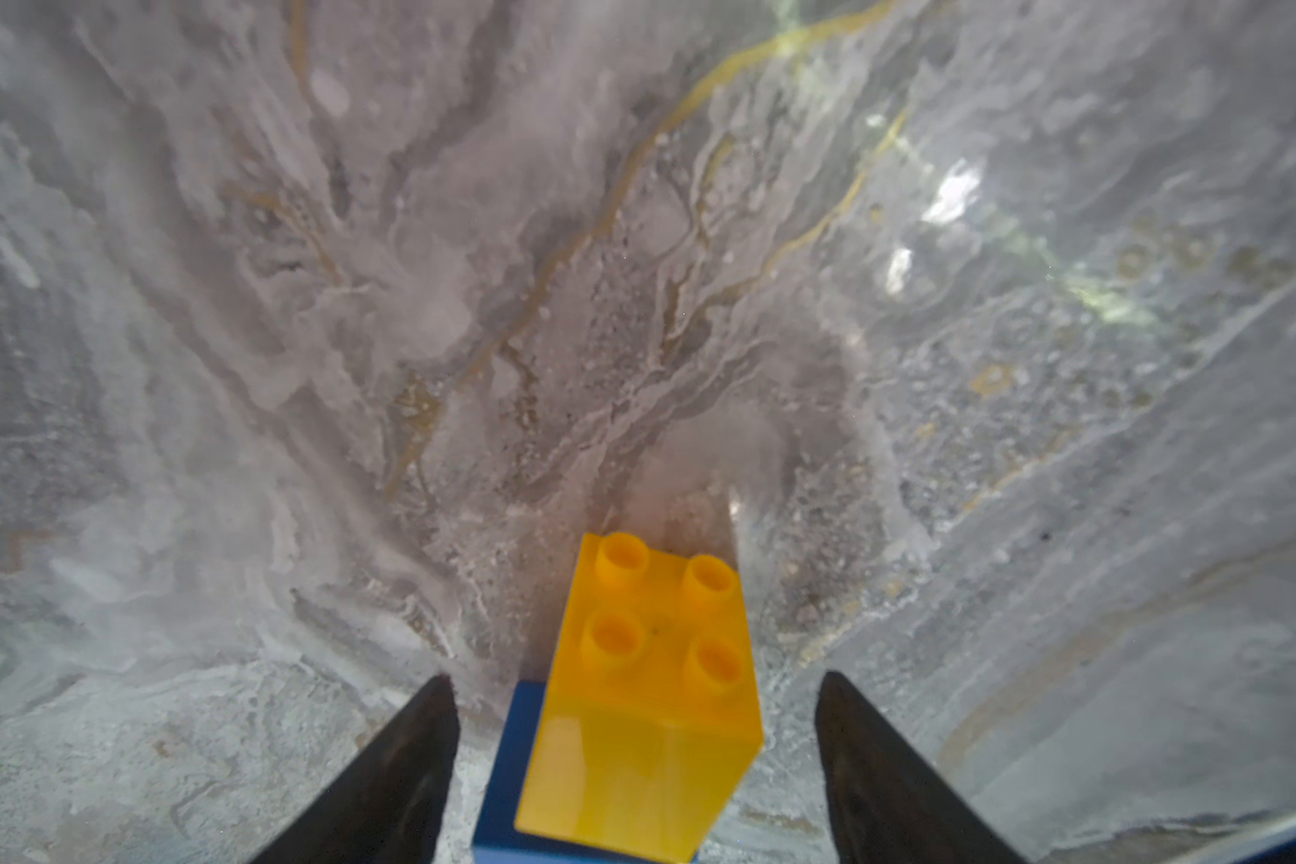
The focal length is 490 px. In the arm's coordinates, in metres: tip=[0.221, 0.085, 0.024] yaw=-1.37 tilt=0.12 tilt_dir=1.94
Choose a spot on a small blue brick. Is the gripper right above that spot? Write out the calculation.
Small blue brick: pixel (495, 840)
Where the gripper would land: (627, 703)
Gap right in the image ~ -0.023 m
Gap up in the image ~ -0.017 m
Image right, in the arm's axes = (cos(yaw), sin(yaw)) = (cos(-1.37), sin(-1.37)) = (0.199, -0.980)
Image up, in the arm's axes = (-sin(yaw), cos(yaw)) = (0.980, 0.199)
Move = gap right * image right + gap up * image up = -0.023 * (0.199, -0.980) + (-0.017) * (0.980, 0.199) = (-0.021, 0.019) m
Target = tip + move = (0.221, 0.085) + (-0.021, 0.019) = (0.200, 0.104) m
Length of the move = sqrt((-0.021)**2 + 0.019**2) = 0.028 m
Lined up (within 0.02 m)? 0.028 >= 0.02, so no
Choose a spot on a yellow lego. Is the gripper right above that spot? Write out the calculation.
Yellow lego: pixel (650, 734)
Where the gripper would land: (627, 703)
Gap right in the image ~ 0.006 m
Gap up in the image ~ 0.019 m, ignoring height (the point only appears below the landing spot because of the viewpoint)
Image right, in the arm's axes = (cos(yaw), sin(yaw)) = (cos(-1.37), sin(-1.37)) = (0.199, -0.980)
Image up, in the arm's axes = (-sin(yaw), cos(yaw)) = (0.980, 0.199)
Move = gap right * image right + gap up * image up = 0.006 * (0.199, -0.980) + 0.019 * (0.980, 0.199) = (0.020, -0.002) m
Target = tip + move = (0.221, 0.085) + (0.020, -0.002) = (0.241, 0.083) m
Length of the move = sqrt(0.020**2 + (-0.002)**2) = 0.02010 m
Lined up (within 0.02 m)? 0.02010 >= 0.02, so no
